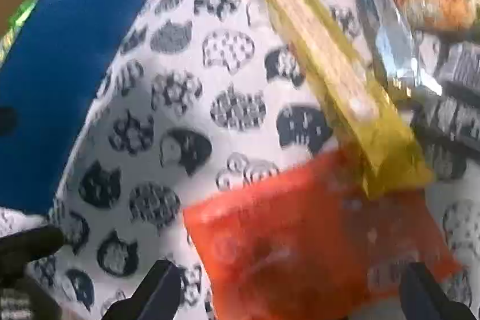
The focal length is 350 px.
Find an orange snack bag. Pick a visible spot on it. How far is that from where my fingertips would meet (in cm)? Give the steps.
Where the fingertips would meet: pixel (294, 274), depth ≈ 12.9 cm
Orange snack bag: pixel (294, 249), depth ≈ 19.7 cm
Forward = object depth - fingertip depth = 19.7 - 12.9 = 6.8 cm
Right of the fingertips ≈ 0.1 cm
Down from the fingertips ≈ 0.5 cm
Total distance = √(forward² + right² + down²) = √(6.8² + 0.1² + 0.5²) = 6.8 cm
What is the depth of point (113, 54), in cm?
29.9
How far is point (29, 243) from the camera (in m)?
0.119
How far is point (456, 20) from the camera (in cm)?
21.1
